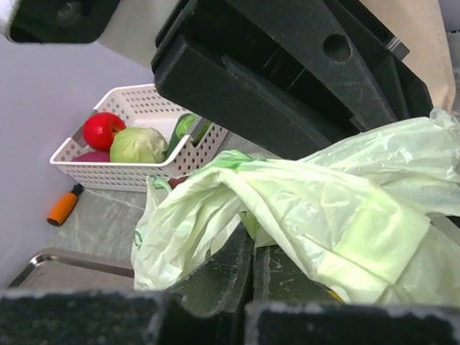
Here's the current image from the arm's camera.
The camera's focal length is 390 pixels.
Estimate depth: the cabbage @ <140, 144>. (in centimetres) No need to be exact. 64 centimetres
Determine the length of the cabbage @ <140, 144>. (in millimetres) 88 millimetres
